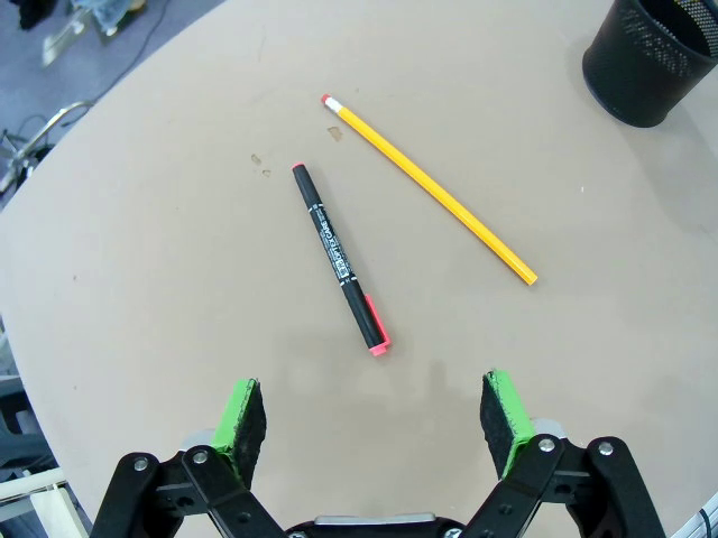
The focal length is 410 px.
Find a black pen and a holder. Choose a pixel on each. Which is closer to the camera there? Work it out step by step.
Black pen: at (339, 256), depth ≈ 24.8 cm
Holder: at (653, 58), depth ≈ 16.5 cm
Depths: 16.5 < 24.8
Closer to the camera: holder
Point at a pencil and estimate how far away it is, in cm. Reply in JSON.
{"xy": [429, 188], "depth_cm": 24.9}
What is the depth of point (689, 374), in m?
0.21
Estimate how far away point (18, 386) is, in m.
0.92
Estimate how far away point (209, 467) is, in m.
0.09
